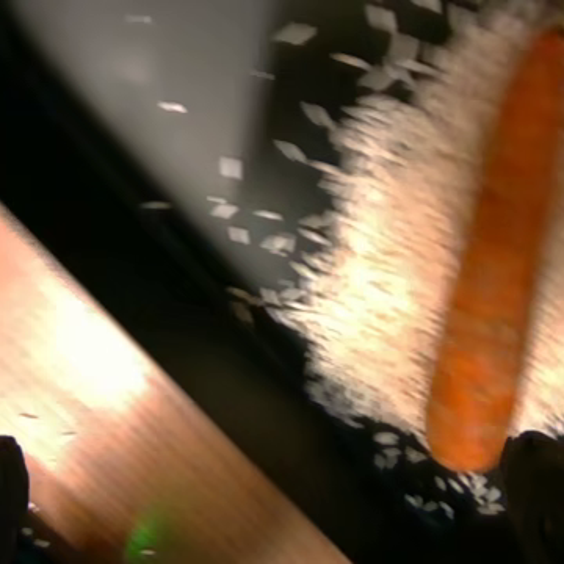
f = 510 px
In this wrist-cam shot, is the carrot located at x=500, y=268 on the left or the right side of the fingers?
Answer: right
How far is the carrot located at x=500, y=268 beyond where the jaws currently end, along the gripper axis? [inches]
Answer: 2.0
